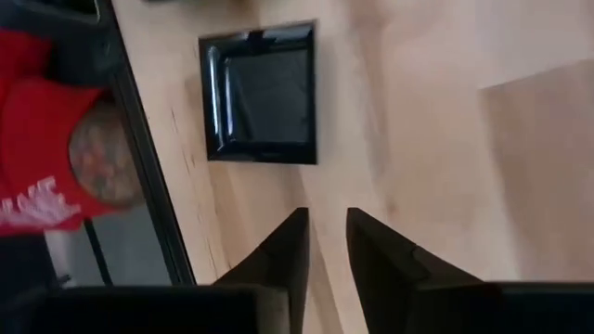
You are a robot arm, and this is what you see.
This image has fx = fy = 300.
How far do I need to slide sideways to line up with the small square black plate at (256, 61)?
(A) right 0.03 m
(B) left 0.03 m

B

remaining fingertip advance to the small square black plate?
(A) 0.12 m
(B) 0.06 m
(C) 0.03 m

B

In the wrist-mounted camera's frame, is an up or a down shift needed to point at the small square black plate?
(A) up
(B) down

A

